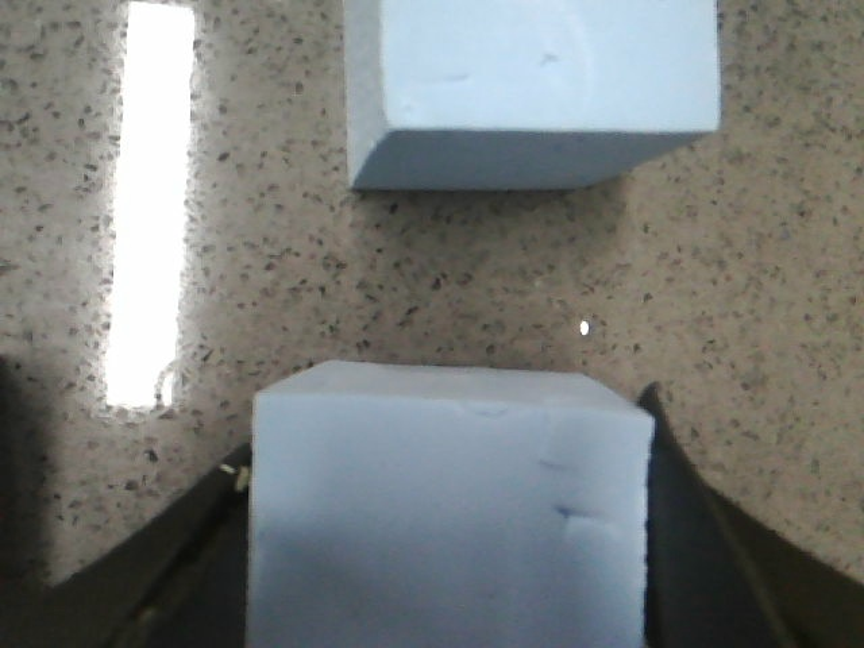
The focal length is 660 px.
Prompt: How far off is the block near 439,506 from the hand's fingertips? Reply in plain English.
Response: Around 2.1 centimeters, I'd say.

